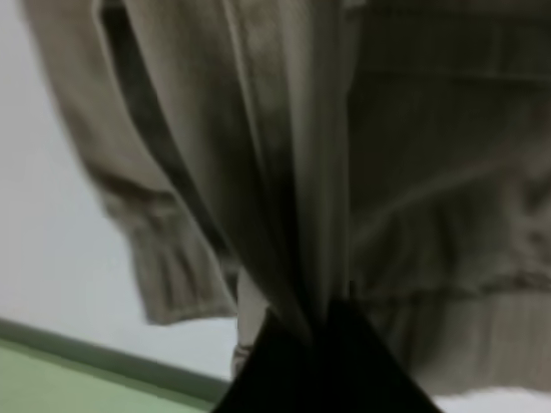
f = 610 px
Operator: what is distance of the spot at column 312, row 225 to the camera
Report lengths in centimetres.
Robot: About 11.1cm.
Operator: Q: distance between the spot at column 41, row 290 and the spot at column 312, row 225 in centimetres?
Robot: About 27.0cm.
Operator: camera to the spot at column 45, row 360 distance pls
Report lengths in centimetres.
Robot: About 35.7cm.
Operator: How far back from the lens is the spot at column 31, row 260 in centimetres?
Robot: About 33.7cm.
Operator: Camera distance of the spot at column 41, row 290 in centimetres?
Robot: About 34.1cm.
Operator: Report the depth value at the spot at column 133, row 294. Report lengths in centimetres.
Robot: About 30.9cm.
